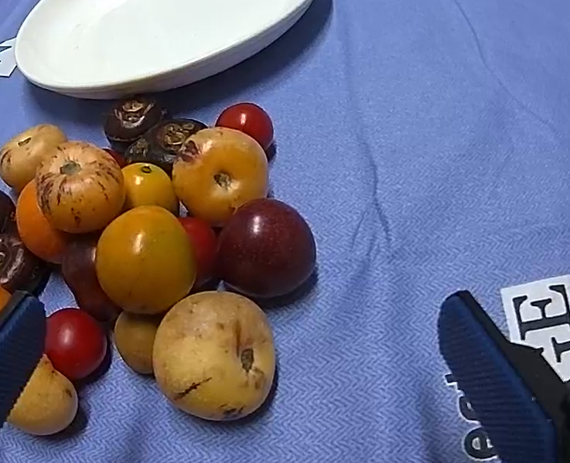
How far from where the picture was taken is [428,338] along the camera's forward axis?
17.9cm

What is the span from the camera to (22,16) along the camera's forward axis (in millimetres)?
424

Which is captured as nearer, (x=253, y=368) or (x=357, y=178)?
(x=253, y=368)

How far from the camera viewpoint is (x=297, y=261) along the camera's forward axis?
0.182 m

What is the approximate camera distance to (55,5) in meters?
0.356

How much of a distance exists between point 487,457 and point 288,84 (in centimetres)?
23.0

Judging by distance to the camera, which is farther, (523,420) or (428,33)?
(428,33)

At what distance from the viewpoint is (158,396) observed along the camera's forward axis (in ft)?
0.586

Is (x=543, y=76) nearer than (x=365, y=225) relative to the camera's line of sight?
No

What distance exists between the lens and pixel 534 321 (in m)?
0.173

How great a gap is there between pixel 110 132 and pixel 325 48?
15.0 cm

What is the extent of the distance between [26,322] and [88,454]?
9.8 centimetres

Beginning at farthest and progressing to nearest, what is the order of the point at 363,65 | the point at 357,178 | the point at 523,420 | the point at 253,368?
the point at 363,65 > the point at 357,178 > the point at 253,368 > the point at 523,420

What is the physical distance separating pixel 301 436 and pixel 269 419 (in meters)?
0.014

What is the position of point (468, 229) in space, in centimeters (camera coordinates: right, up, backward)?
(8.3, -0.1, -20.6)

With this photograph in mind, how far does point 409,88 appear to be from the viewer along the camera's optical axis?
0.263m

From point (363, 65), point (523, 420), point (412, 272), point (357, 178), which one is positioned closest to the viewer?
point (523, 420)

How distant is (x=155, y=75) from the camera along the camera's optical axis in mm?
250

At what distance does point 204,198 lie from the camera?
205 mm

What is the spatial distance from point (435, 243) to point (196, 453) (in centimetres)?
13.1

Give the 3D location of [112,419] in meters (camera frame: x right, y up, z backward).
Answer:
(-0.068, -0.079, -0.175)

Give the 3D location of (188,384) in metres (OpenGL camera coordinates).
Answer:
(-0.030, -0.051, -0.147)

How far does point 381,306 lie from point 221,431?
0.080 m
